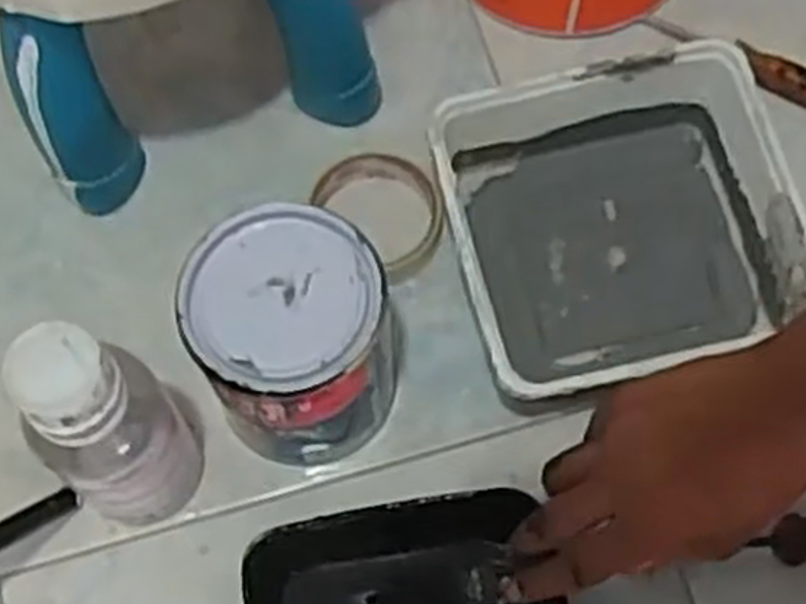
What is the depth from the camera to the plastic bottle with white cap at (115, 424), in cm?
61.8
